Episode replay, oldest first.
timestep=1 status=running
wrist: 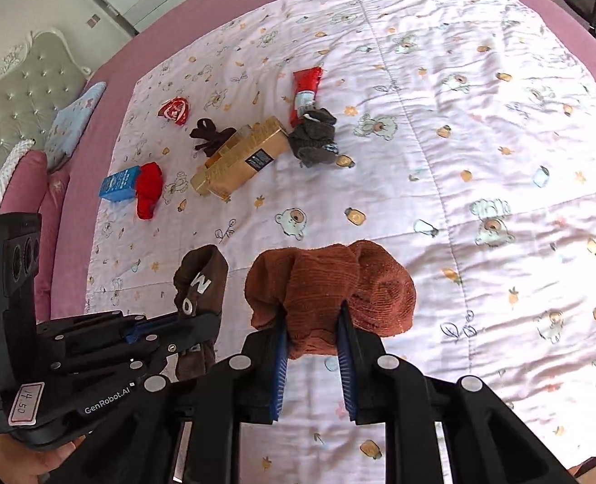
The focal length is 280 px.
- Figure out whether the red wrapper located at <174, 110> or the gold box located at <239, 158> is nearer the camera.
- The gold box.
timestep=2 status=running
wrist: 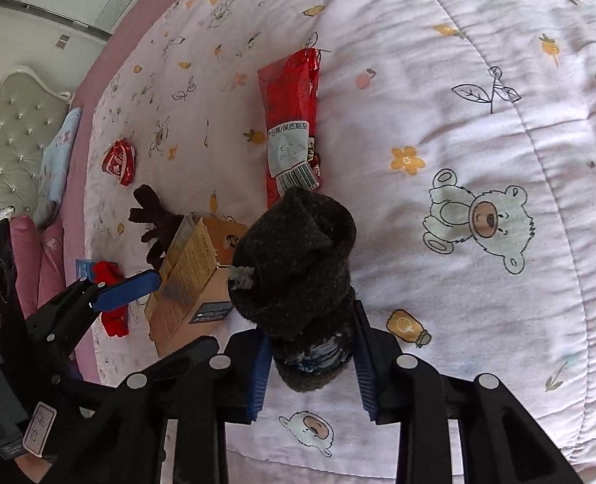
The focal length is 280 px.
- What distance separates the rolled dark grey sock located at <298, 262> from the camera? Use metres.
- 0.09 m.
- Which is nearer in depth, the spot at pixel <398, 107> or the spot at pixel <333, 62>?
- The spot at pixel <398, 107>.
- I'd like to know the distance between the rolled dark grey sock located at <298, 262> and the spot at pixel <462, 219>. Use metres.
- 0.08 m.
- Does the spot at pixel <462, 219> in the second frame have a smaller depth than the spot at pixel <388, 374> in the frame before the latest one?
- No.
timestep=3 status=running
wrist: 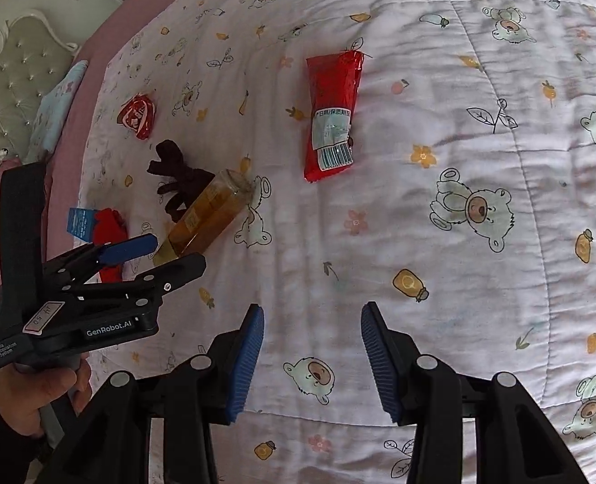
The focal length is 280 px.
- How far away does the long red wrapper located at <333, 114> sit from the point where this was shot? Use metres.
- 0.17 m.
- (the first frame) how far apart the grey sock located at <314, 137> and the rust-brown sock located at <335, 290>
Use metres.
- 0.23 m.
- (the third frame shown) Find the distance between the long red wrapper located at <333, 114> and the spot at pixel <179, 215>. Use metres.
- 0.16 m.
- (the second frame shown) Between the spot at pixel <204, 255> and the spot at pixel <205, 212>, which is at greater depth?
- The spot at pixel <205, 212>.
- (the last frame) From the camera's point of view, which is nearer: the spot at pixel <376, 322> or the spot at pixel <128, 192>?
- The spot at pixel <376, 322>.
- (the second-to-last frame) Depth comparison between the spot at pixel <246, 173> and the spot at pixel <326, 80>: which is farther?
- The spot at pixel <246, 173>.
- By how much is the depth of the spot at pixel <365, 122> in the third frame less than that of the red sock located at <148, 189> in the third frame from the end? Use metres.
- 0.24 m.
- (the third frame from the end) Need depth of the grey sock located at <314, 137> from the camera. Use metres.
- 0.30 m.
